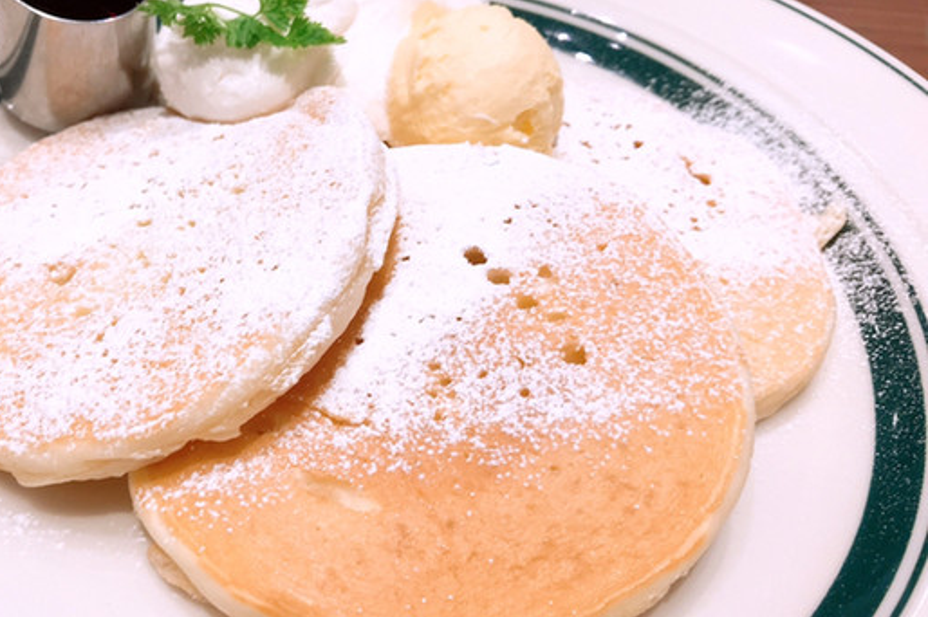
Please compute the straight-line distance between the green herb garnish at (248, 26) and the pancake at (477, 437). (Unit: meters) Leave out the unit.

0.116

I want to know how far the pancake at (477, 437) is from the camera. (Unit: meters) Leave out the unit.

0.301

